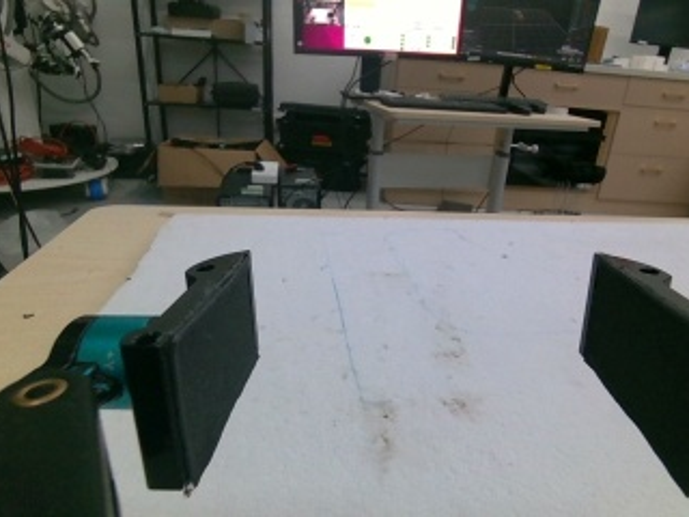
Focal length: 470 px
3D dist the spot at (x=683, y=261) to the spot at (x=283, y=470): 0.39 m
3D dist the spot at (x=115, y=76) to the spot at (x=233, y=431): 3.27 m
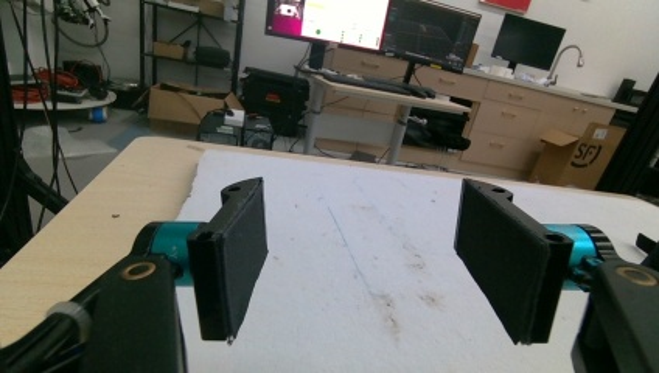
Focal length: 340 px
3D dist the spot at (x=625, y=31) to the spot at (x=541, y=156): 1.56 m
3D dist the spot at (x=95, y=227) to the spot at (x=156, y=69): 3.10 m
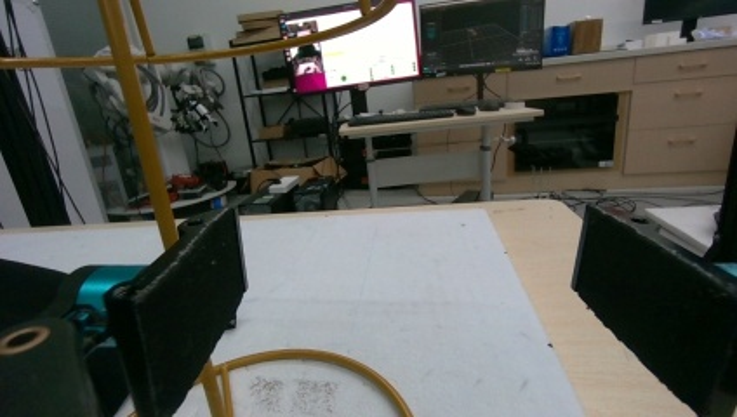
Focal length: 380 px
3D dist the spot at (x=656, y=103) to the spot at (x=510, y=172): 0.93 m
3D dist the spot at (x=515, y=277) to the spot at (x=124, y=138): 2.87 m
